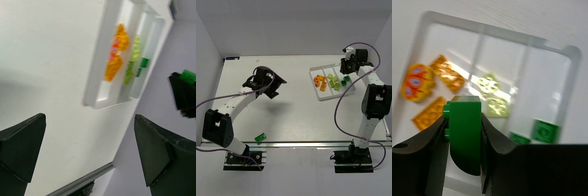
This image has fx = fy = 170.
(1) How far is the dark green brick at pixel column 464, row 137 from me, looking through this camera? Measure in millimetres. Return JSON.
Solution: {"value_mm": 102}
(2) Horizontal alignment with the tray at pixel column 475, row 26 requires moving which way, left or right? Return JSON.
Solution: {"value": "right"}
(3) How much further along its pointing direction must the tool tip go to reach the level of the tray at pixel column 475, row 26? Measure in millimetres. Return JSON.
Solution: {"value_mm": 183}
